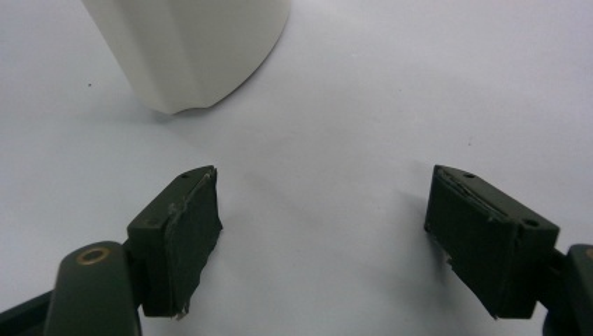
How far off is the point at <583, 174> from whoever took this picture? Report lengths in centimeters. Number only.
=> 11.5
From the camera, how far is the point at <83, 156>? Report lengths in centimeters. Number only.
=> 11.8
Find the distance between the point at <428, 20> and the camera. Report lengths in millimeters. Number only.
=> 155
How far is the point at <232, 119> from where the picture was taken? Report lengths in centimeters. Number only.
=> 12.6
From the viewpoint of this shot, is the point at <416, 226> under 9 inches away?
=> Yes.
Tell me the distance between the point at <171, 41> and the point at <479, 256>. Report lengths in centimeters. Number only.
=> 10.7
